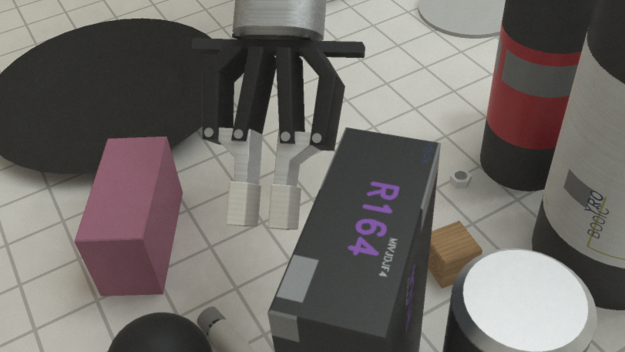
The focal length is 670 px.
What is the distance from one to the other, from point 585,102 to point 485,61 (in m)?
0.252

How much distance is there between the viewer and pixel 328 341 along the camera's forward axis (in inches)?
8.09

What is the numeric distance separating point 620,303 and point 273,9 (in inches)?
10.29

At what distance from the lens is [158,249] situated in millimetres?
416

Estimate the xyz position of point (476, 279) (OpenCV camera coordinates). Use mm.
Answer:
(63, 40, 257)

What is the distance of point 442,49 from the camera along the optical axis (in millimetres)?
590

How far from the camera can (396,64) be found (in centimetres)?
57.9

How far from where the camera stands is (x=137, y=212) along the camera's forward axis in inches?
15.70

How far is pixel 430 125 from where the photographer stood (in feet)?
1.710

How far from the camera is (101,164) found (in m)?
0.430

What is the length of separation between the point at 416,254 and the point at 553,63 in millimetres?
207

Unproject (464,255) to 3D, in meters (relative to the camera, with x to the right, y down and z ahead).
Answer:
(0.090, 0.047, 0.400)

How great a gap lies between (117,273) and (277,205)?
0.476ft

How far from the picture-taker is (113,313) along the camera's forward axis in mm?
417

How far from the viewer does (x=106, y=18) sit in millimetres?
659

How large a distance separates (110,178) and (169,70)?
0.189 m

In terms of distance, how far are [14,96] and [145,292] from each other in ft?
0.798

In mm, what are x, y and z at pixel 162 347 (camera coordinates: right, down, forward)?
(-75, 85, 334)
